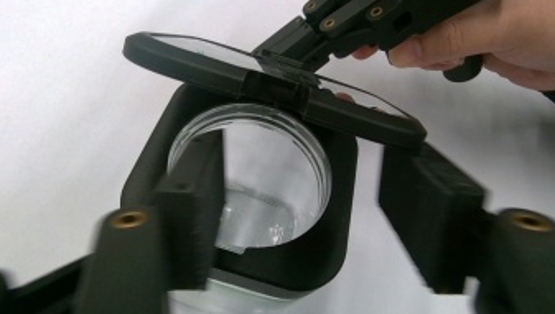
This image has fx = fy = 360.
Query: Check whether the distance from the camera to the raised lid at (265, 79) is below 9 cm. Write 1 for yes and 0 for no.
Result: 0
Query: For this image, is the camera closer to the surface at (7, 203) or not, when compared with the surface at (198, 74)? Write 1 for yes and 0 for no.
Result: 0
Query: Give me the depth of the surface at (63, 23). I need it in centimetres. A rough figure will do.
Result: 25 cm
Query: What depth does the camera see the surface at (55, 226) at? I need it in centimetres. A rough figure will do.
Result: 18 cm
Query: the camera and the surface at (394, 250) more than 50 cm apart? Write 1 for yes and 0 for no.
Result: 0
